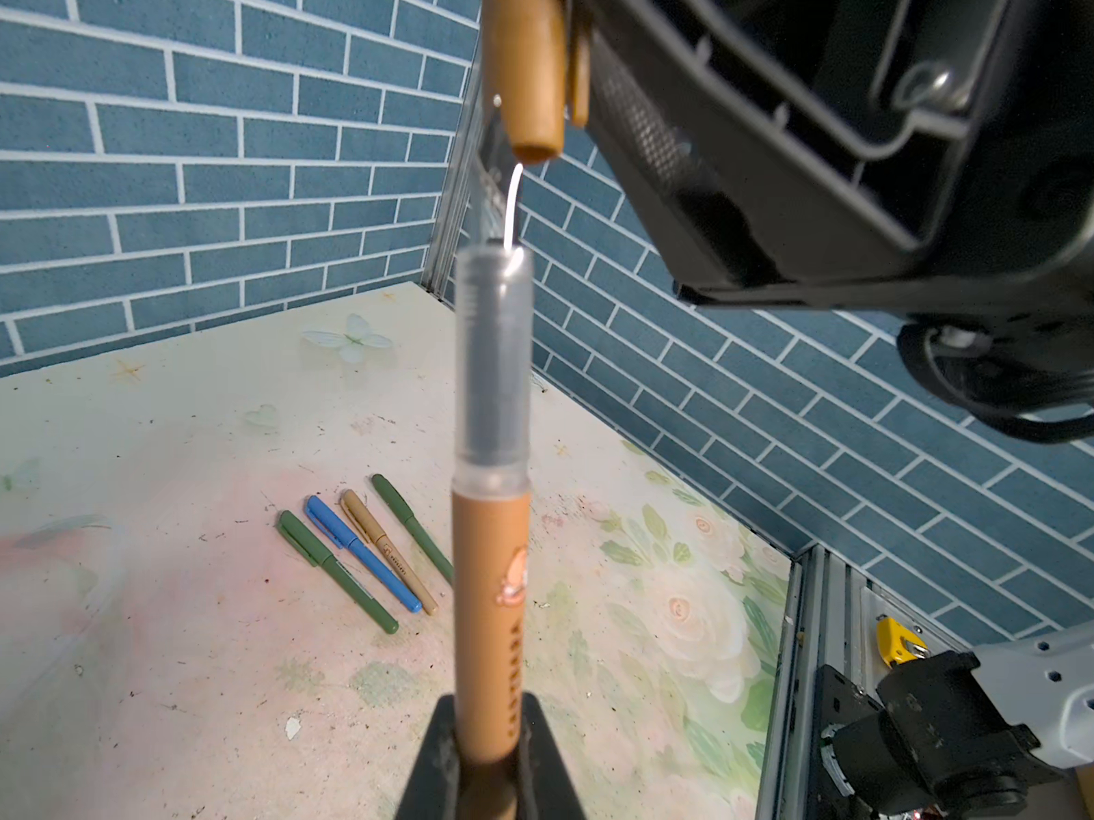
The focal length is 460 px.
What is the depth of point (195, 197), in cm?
45.2
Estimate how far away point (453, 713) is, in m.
0.084
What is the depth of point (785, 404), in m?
0.598
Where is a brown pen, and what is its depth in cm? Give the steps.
Position in the image: (366, 525)
Edge pixels: (342, 494), (433, 613)
Size in the image = sqrt((433 - 342)^2 + (613 - 494)^2) = 150 px
Physical size ≈ 13.2 cm
Depth = focal length * physical size / size in the image = 460 * 13.2 / 150 = 40.5 cm
